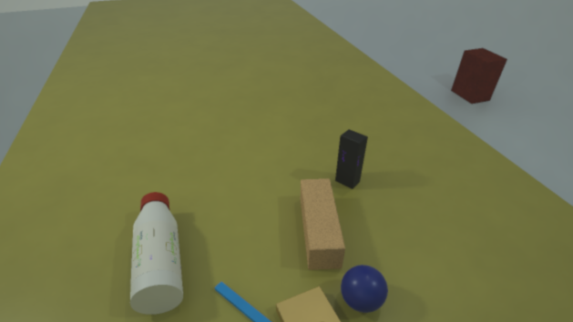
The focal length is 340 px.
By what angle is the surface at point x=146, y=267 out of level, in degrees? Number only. 10
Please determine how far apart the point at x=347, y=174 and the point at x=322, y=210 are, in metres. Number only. 0.084
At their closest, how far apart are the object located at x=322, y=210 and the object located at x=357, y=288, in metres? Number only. 0.017
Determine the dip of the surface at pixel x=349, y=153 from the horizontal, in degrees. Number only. 90
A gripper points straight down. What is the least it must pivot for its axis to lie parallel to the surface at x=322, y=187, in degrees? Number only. 90
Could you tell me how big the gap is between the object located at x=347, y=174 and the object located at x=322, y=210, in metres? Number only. 0.033
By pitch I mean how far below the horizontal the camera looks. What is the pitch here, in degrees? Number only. 37
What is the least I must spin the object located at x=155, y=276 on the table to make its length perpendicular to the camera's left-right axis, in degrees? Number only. 17
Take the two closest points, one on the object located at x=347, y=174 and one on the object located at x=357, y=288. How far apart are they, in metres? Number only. 0.132
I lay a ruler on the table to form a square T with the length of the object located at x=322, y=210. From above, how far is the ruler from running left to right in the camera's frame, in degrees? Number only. 2
